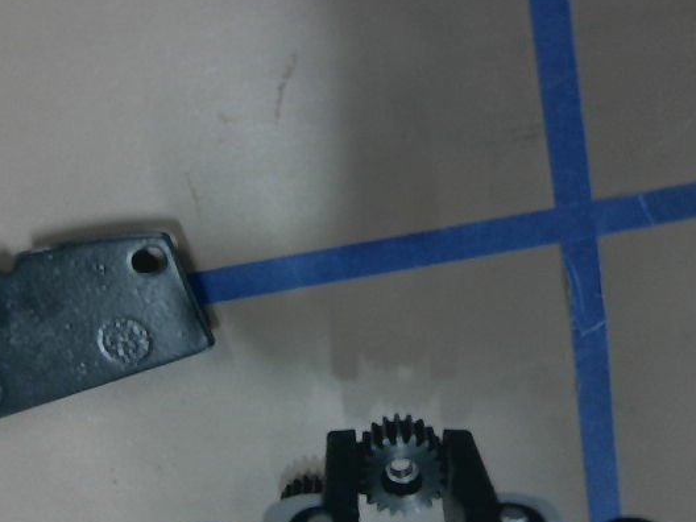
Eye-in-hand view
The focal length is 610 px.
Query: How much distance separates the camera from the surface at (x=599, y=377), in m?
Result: 0.177 m
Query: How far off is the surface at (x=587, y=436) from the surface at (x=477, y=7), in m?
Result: 0.127 m
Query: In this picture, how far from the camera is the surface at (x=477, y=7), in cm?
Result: 14.8 cm
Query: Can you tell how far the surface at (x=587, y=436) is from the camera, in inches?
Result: 7.2 in
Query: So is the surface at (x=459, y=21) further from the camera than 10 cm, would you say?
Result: yes
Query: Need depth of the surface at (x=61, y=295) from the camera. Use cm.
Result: 15.8 cm
